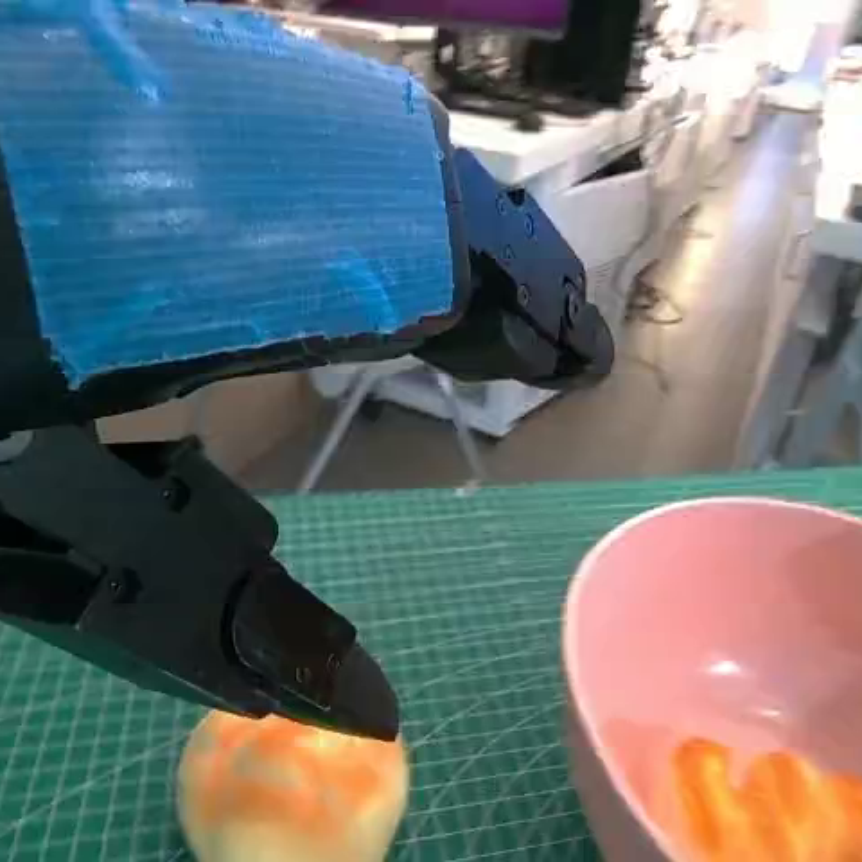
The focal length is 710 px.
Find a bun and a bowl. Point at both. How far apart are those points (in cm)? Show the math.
Bun: pixel (293, 791), depth: about 21.2 cm
Bowl: pixel (776, 629), depth: about 30.4 cm
Gap in the image plane: about 19.1 cm
Depth gap = 30.4 - 21.2 = 9.2 cm
Straight-line distance = sqrt(gap in the image plane^2 + depth gap^2) = sqrt(19.1^2 + 9.2^2) = 21.2 cm
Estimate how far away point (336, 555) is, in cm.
38.0
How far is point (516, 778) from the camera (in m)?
0.28
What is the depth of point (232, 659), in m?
0.09
